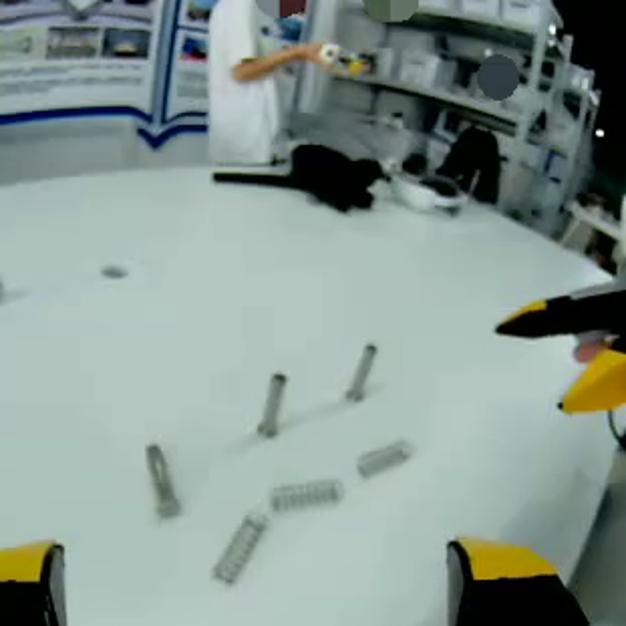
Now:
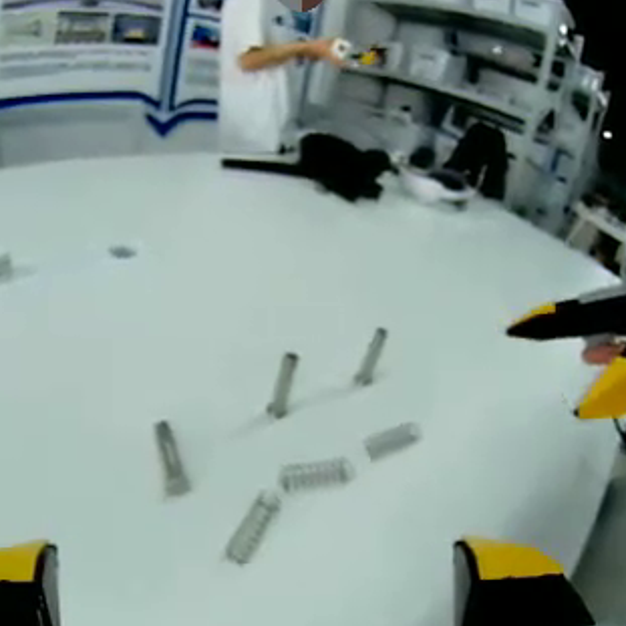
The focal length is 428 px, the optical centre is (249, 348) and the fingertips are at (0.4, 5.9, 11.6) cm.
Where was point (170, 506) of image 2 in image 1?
[162, 528]
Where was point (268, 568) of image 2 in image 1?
[260, 587]
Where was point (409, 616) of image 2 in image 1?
[406, 624]
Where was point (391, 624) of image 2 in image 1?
out of view
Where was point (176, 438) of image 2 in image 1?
[168, 461]
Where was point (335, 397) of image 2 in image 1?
[326, 414]
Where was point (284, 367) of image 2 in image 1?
[273, 388]
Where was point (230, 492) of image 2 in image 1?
[219, 515]
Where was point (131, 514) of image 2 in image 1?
[126, 534]
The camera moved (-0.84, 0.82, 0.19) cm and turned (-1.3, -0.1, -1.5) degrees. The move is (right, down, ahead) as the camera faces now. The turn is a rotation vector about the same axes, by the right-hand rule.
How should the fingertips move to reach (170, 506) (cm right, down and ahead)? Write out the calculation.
In image 1: (162, 528)
Lens distortion: too large to triangulate
Estimated depth ≈ 25.8 cm
Right of the camera ≈ -5.1 cm
Down from the camera ≈ 10.1 cm
Offset = (right, down, depth) − fingertips = (-5.1, 10.1, 25.8) − (0.4, 5.9, 11.6) = (-5.5, 4.2, 14.2) cm
Between the fingers? no
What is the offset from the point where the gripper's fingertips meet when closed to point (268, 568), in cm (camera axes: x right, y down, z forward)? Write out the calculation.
In image 1: (260, 587)
Lens distortion: too large to triangulate
Estimated depth ≈ 23.3 cm
Right of the camera ≈ 1.2 cm
Down from the camera ≈ 13.3 cm
Offset = (right, down, depth) − fingertips = (1.2, 13.3, 23.3) − (0.4, 5.9, 11.6) = (0.8, 7.4, 11.7) cm
Between the fingers? no
